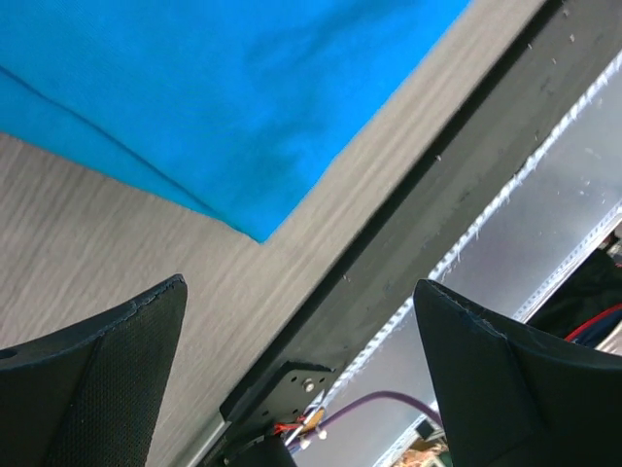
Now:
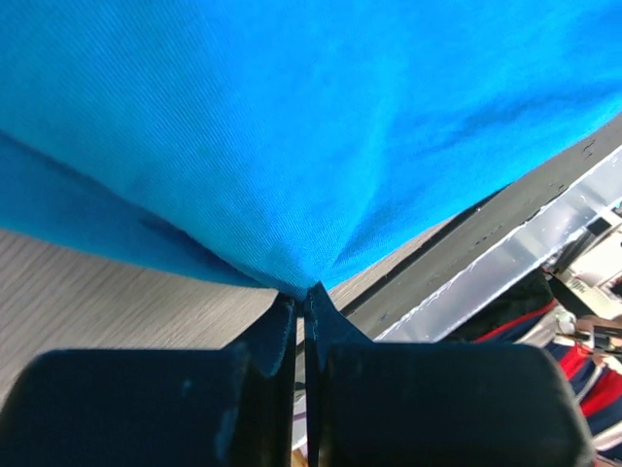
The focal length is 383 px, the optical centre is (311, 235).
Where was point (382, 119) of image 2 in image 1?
[240, 40]
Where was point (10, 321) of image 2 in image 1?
[7, 224]
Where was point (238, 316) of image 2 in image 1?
[207, 255]
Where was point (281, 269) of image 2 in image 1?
[201, 177]
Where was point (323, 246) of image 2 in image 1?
[234, 158]
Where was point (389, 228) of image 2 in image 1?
[295, 142]
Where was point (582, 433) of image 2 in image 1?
on the gripper
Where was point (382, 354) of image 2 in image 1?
on the gripper
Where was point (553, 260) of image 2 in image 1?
[621, 245]
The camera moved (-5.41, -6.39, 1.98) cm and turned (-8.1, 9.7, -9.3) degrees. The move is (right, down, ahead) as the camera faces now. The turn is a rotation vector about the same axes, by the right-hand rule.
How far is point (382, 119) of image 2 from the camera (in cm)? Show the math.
In image 1: (240, 40)
Lens distortion: small
Without the rotation = (240, 40) rotated by (8.1, -9.7, 9.3) degrees = (203, -61)
Parallax in y = -61 - 119 = -180 px
Pixels from centre = -61 - 235 = -296 px
Depth = (focal length * move down - pixels from centre * move ahead) / parallax = (383 * (-6.39) - (-296) * 1.98) / (-180) = (-2447.37 - (-586.08)) / (-180) = -1861.29 / (-180) = 10.3 cm
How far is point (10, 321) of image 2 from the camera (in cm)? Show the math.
In image 1: (7, 224)
Lens distortion: small
Without the rotation = (7, 224) rotated by (8.1, -9.7, 9.3) degrees = (-115, 97)
Parallax in y = 97 - 321 = -224 px
Pixels from centre = 97 - 235 = -138 px
Depth = (focal length * move down - pixels from centre * move ahead) / parallax = (383 * (-6.39) - (-138) * 1.98) / (-224) = (-2447.37 - (-273.24)) / (-224) = -2174.13 / (-224) = 9.7 cm
